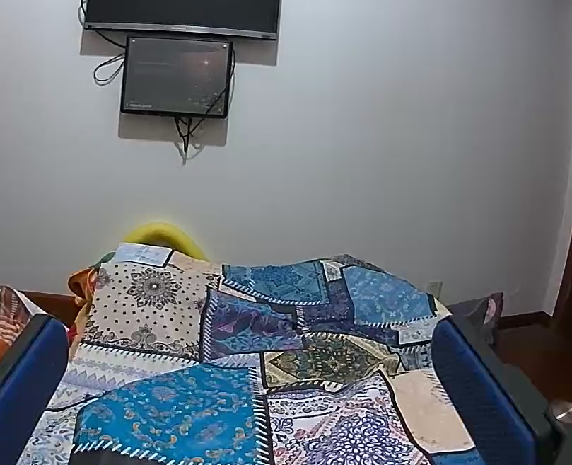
Depth of point (x=230, y=464) from the viewer?
0.43 meters

How far from the camera would you say point (x=568, y=285) is?
2.04 meters

Any idea how far point (x=230, y=464) is from point (x=411, y=124)?
1.64 meters

